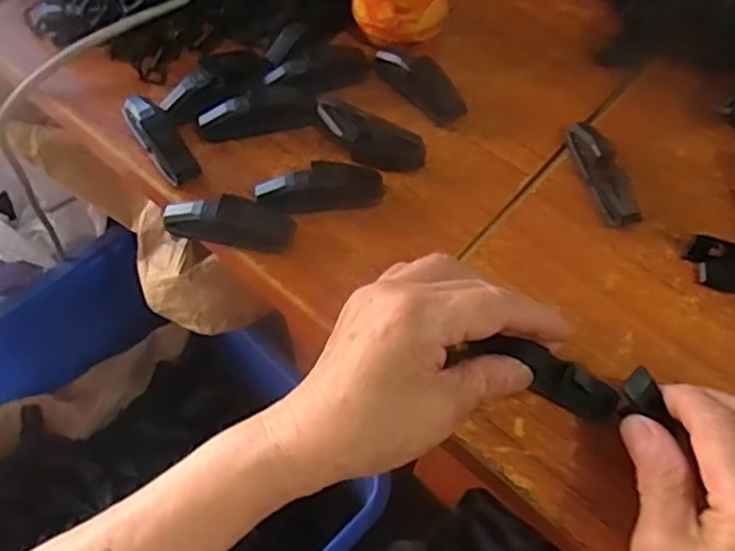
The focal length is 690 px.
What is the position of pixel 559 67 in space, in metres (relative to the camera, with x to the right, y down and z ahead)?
(0.131, -0.143, 0.467)

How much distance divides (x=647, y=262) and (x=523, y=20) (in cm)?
20.7

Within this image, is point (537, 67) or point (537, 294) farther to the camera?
point (537, 67)

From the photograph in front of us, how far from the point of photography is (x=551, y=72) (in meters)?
0.466

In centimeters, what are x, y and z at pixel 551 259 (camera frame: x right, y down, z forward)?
(10.6, -0.9, 39.4)

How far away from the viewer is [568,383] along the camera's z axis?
0.338 m

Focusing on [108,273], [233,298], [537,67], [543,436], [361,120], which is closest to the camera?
[543,436]

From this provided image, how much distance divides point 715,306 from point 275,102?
0.960 ft

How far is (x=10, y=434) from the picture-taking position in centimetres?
79.9

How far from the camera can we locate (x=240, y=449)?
0.999ft

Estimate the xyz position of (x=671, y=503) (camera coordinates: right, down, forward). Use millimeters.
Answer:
(129, 96, 290)

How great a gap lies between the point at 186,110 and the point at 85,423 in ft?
1.723

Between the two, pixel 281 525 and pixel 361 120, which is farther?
pixel 281 525

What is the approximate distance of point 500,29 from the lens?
0.484 meters

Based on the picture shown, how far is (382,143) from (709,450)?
0.241 m

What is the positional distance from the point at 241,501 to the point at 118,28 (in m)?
0.328

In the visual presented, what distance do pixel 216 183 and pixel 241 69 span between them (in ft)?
0.286

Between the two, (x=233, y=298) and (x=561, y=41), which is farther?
(x=233, y=298)

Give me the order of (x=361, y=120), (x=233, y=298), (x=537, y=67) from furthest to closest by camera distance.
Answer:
(x=233, y=298) → (x=537, y=67) → (x=361, y=120)

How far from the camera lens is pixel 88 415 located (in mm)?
817

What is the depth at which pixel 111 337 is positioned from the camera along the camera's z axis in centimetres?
83.8

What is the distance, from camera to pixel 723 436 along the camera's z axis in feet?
0.921

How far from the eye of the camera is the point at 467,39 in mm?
476
